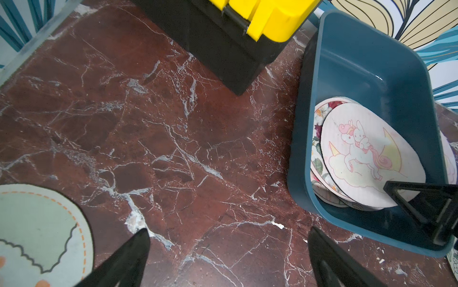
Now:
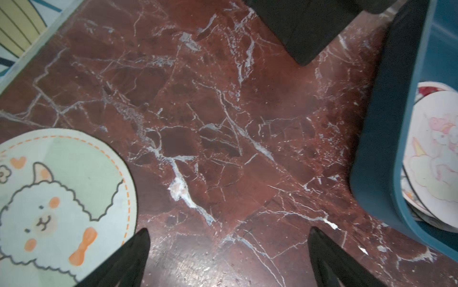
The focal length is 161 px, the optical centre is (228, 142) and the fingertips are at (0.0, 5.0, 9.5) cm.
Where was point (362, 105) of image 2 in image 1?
[290, 120]
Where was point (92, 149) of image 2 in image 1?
[41, 199]
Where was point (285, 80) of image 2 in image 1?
[226, 108]
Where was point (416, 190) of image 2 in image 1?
[337, 182]
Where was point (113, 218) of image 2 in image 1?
[68, 265]
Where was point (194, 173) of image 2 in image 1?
[150, 204]
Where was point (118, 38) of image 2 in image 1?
[65, 90]
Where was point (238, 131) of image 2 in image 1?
[188, 158]
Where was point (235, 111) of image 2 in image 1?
[184, 141]
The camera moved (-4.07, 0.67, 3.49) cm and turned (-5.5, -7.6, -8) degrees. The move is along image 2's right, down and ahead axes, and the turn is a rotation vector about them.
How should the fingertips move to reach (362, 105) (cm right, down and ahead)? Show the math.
In image 1: (290, 120)
Lens distortion: small
With the camera's turn undone = (290, 120) rotated by (5.5, 7.6, 8) degrees = (321, 113)
Shift in x = 321 - 362 = -41 px
Pixels from centre = 321 - 228 = 93 px
Depth = (focal length * move right - pixels from centre * move ahead) / shift = (161 * (-4.07) - 93 * 3.49) / (-41) = (-655.27 - 324.57) / (-41) = -979.84 / (-41) = 23.9 cm
Right of the camera ≈ 20.0 cm
Down from the camera ≈ -5.2 cm
Offset = (right, down, depth) - fingertips = (20.0, -5.2, 23.9) - (0.0, 5.0, 9.5) = (20.0, -10.2, 14.4) cm
Would the fingertips close on that exact spot? no
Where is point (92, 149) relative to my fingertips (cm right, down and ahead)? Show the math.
In image 1: (41, 199)
Lens distortion: small
With the camera's turn undone = (41, 199) rotated by (5.5, 7.6, 8) degrees = (84, 155)
Shift in x = 84 - 92 = -8 px, too small to triangulate
Depth ≈ 18.1 cm
Right of the camera = (x - centre x) * depth / focal length = (92 - 228) * 18.1 / 161 = -15.3 cm
Down from the camera = (y - centre y) * depth / focal length = (149 - 142) * 18.1 / 161 = 0.8 cm
Offset = (right, down, depth) - fingertips = (-15.3, 0.8, 18.1) - (0.0, 5.0, 9.5) = (-15.3, -4.2, 8.6) cm
Would the fingertips close on that exact spot? no
